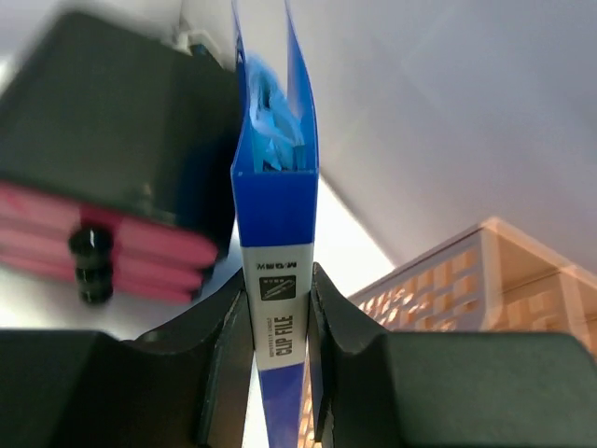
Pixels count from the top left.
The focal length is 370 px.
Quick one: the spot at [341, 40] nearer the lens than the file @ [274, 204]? No.
